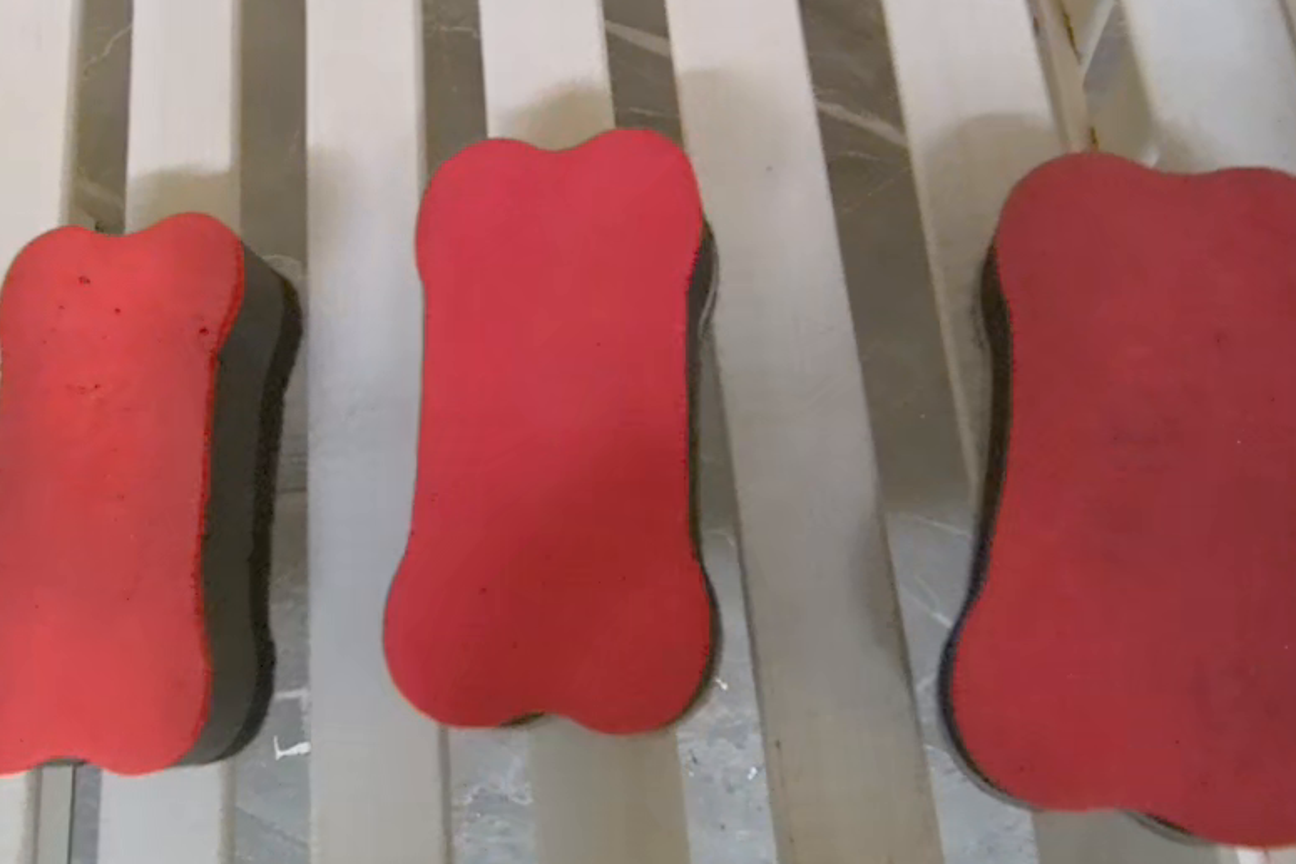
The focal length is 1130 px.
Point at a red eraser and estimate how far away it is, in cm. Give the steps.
Position in the image: (556, 607)
Endpoints: (550, 151), (550, 714)
Size in the image = 714 - 151 = 563 px
Actual size ≈ 6.6 cm
Distance = focal length * actual size / size in the image = 1130 * 6.6 / 563 = 13.2 cm
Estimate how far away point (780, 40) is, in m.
0.169
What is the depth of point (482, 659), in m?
0.132
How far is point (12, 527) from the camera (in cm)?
15.0
